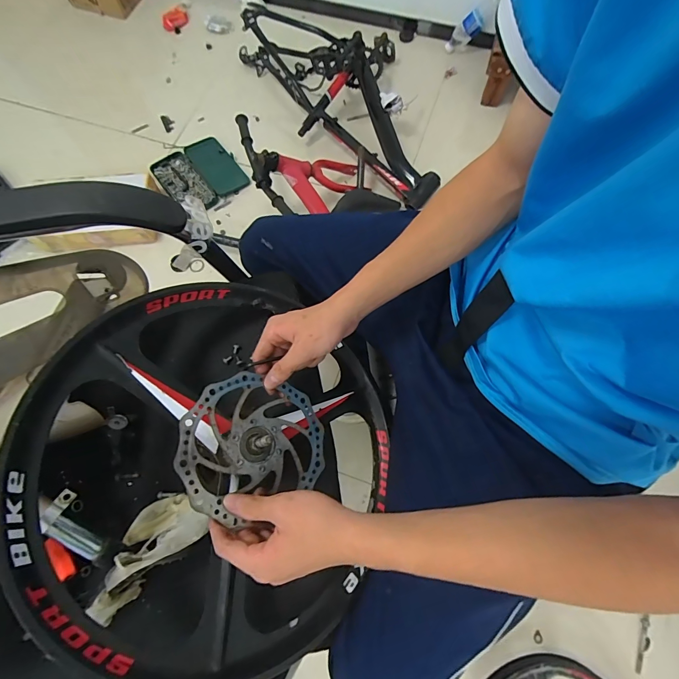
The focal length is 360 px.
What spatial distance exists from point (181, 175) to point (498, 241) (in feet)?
3.641

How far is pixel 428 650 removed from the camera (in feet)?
1.197

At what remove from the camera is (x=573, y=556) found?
0.832ft

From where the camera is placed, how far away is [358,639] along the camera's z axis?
391 millimetres

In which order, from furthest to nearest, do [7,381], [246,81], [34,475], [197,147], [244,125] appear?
[246,81] → [197,147] → [244,125] → [7,381] → [34,475]

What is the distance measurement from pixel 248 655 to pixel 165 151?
1362 mm

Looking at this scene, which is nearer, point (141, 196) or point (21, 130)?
point (141, 196)

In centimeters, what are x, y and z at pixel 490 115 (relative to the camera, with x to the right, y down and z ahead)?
(51.9, -77.2, 123.0)

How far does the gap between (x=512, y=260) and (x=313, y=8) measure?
165.0cm

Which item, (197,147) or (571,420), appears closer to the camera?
(571,420)

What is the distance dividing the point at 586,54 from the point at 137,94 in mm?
1532

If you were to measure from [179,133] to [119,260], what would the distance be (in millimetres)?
1030

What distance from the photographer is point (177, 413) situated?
1.288ft

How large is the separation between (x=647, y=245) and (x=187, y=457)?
390mm

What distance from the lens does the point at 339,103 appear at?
1296 mm

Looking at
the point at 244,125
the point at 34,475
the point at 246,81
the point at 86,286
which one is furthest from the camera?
the point at 246,81

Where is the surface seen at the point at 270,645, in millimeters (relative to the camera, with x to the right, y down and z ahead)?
(-68, 302, 359)

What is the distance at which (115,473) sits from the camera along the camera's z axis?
46.5 cm

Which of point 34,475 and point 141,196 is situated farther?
point 141,196

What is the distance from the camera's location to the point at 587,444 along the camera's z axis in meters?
0.360

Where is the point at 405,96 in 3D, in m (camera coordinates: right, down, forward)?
(0.232, -0.858, 1.257)

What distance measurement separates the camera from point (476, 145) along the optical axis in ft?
3.930

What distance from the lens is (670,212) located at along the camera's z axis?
0.671 ft
